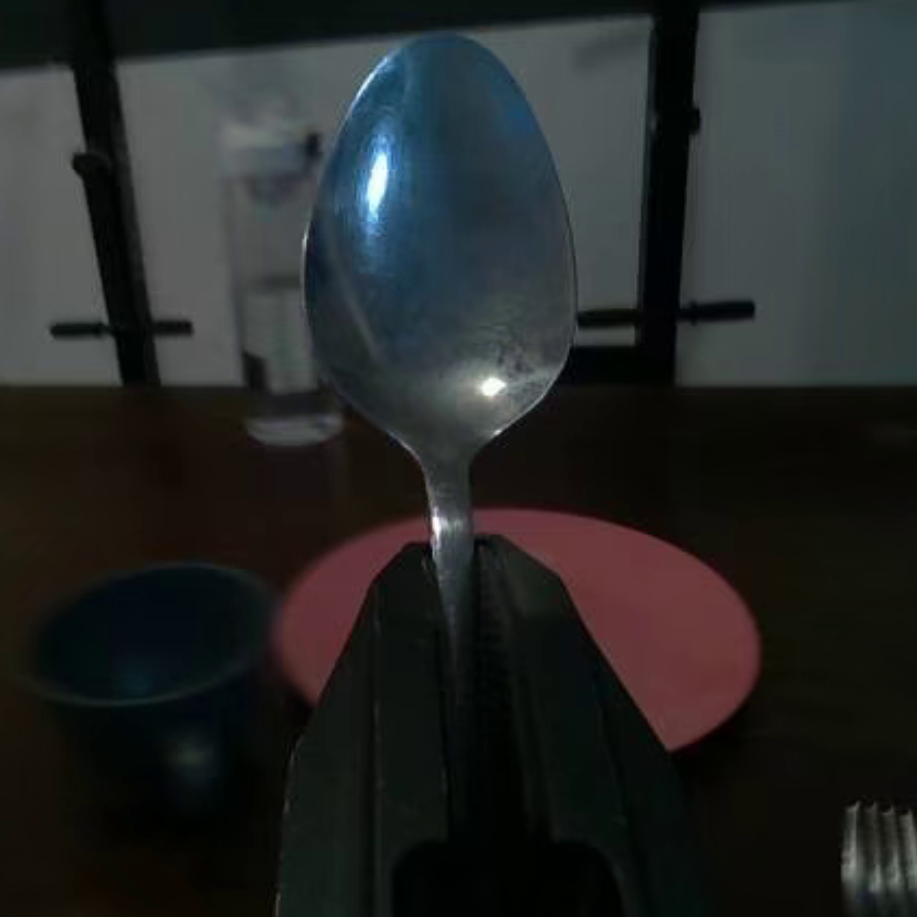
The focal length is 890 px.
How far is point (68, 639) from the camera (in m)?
0.351
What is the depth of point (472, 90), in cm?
13.0
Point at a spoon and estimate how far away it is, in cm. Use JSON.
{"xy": [440, 272], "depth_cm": 12.4}
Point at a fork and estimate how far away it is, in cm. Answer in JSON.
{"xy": [892, 892], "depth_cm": 27.2}
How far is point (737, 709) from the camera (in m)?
0.358
